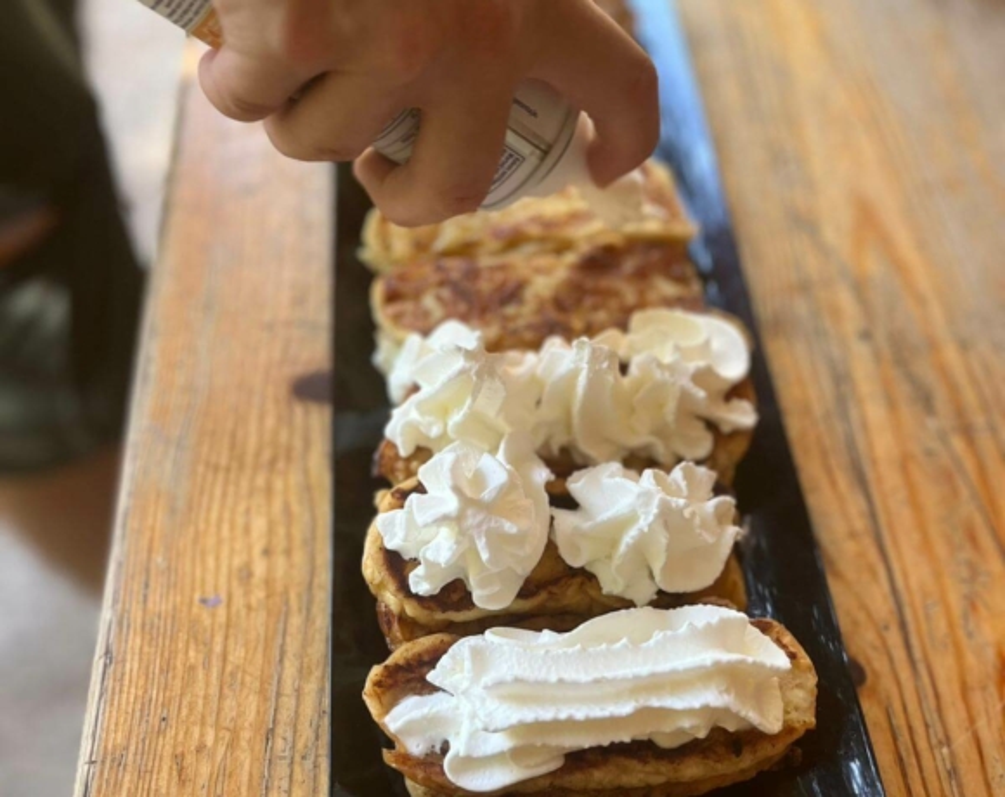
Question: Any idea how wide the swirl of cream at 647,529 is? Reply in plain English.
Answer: It measures about 4.8 cm.

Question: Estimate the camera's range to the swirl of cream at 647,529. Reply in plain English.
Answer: Looks like 39.0 cm.

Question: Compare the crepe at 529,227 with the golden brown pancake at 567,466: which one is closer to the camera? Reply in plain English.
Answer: The golden brown pancake, it seems.

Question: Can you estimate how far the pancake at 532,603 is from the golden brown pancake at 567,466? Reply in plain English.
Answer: Roughly 5.1 cm in a straight line.

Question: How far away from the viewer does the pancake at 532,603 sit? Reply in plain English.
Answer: The depth is 39.4 cm.

